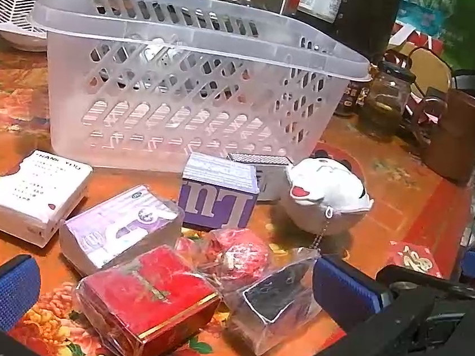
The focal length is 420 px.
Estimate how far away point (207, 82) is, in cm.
31.0
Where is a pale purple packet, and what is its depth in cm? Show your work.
Pixel: (119, 228)
Edges: (62, 249), (177, 206)
Apparent span = √((177 − 62)² + (249 − 206)²) = 123 px
Actual span ≈ 7.4 cm
Depth = focal length × actual span / apparent span = 420 × 7.4 / 123 = 25.3 cm
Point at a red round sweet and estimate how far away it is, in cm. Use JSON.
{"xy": [235, 256], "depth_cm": 23.6}
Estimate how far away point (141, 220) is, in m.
0.246
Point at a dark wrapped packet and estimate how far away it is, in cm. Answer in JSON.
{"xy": [280, 295], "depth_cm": 21.0}
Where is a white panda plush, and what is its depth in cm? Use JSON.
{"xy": [325, 196], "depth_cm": 28.5}
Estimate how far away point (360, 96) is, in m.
0.623
